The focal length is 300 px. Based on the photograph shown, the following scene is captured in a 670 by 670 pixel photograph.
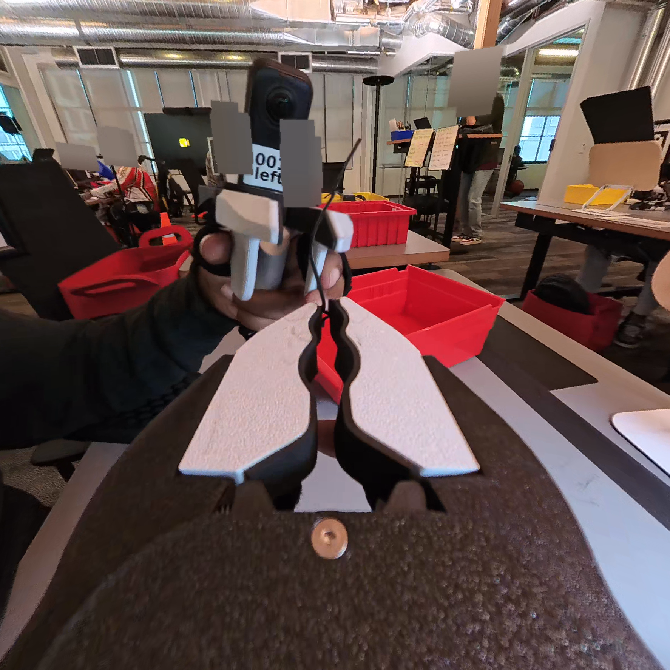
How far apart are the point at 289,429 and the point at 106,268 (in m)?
1.173

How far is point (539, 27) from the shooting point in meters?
4.144

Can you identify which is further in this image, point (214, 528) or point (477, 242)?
point (477, 242)

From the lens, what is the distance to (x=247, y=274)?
0.500 ft

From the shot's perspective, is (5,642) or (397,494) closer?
(397,494)

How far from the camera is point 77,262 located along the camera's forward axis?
35.50 inches

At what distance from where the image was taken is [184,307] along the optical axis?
0.299 m

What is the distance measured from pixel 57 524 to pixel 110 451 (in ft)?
0.264

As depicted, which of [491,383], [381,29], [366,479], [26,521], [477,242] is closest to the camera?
[366,479]

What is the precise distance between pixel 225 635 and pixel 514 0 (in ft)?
17.426

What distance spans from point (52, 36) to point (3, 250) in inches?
249.97

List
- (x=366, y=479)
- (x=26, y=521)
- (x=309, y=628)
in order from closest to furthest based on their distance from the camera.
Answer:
(x=309, y=628), (x=366, y=479), (x=26, y=521)

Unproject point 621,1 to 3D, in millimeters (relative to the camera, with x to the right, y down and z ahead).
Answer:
(3101, -3622, 3227)

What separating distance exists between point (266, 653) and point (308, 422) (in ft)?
0.129

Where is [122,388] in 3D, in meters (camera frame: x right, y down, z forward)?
(-0.242, 0.059, 0.344)

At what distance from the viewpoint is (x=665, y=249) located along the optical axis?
1303 millimetres

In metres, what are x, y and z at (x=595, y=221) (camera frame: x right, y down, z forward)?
(1.267, -0.559, 1.490)

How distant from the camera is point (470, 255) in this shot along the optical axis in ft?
11.493

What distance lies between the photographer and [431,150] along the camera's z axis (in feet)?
9.353

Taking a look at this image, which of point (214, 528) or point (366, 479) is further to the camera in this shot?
point (366, 479)

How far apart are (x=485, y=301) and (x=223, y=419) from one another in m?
0.496

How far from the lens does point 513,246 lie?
3810 millimetres

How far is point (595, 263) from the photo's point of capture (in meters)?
1.984
